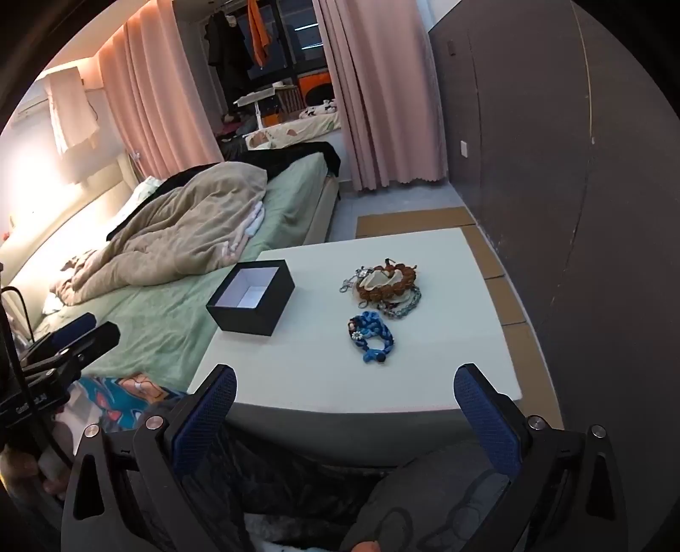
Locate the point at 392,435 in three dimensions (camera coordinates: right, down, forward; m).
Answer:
(0.062, 0.184, 0.297)

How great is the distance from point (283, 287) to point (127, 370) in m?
0.380

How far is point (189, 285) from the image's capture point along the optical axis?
1.827 ft

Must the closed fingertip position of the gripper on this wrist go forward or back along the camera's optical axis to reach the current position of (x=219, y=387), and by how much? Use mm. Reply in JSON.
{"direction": "back", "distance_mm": 42}

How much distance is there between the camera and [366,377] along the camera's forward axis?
0.296 m

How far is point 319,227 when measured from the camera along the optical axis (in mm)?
1178

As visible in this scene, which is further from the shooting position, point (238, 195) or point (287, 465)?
point (238, 195)

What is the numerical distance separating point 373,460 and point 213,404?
42.8 cm

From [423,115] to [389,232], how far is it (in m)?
0.860

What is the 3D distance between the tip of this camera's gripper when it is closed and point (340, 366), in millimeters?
195

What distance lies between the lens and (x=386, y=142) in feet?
5.093

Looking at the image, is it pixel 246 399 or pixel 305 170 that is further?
pixel 305 170

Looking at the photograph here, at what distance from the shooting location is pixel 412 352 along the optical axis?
0.309 meters

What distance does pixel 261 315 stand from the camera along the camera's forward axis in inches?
14.12

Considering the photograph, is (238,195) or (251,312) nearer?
(251,312)

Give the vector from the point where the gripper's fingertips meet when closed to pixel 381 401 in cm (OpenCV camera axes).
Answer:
(4.0, 8.2, 13.7)

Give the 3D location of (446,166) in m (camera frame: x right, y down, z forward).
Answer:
(0.743, -0.917, 1.646)

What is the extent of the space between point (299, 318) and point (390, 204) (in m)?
1.445

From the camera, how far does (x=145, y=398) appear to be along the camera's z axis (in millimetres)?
361

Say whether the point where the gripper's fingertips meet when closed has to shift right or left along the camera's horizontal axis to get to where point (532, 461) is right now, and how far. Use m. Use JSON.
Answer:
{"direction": "right", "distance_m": 0.049}

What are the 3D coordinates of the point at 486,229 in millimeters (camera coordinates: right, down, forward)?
(717, -318, 1156)

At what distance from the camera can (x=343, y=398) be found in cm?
28.1

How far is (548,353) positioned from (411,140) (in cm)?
153.6

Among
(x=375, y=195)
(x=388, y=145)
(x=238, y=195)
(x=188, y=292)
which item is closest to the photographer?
(x=188, y=292)

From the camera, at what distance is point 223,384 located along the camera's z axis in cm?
9.2

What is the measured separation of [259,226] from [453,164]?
1442 millimetres

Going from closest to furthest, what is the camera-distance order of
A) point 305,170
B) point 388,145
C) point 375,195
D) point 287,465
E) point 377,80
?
1. point 287,465
2. point 305,170
3. point 377,80
4. point 388,145
5. point 375,195
